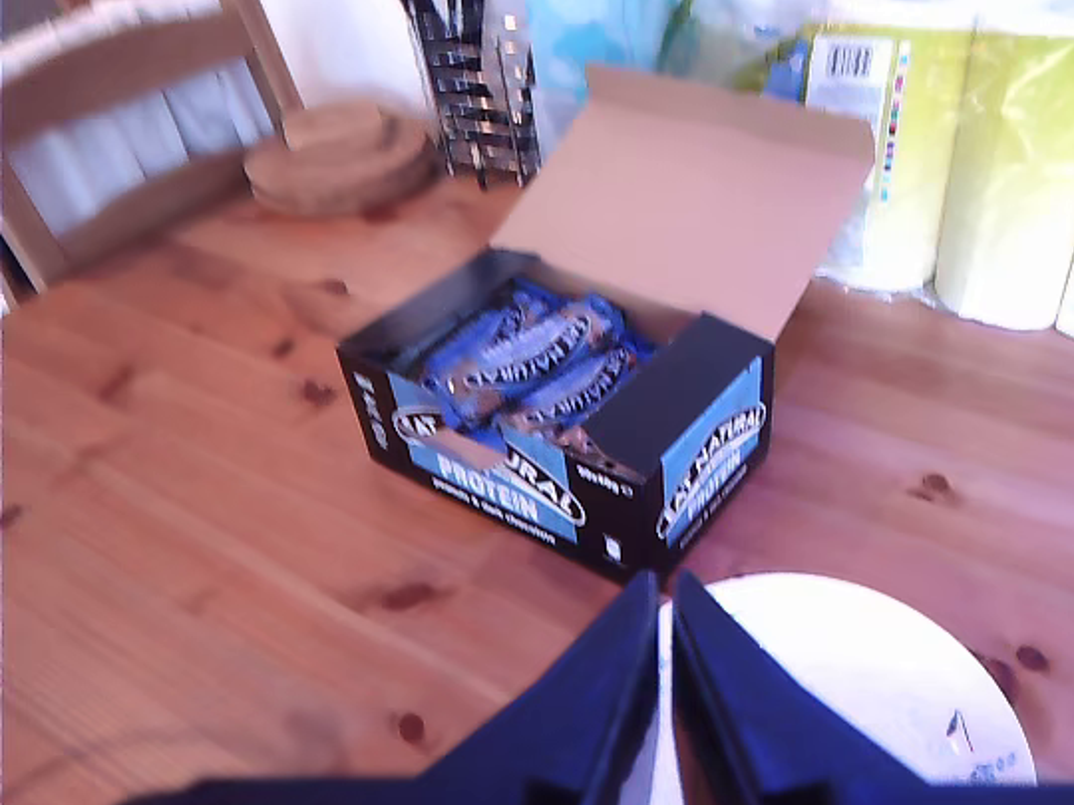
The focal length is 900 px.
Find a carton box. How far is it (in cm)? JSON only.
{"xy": [691, 205], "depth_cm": 60.0}
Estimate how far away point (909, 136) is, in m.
0.616
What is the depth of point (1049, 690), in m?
0.440
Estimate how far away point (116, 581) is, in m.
0.534
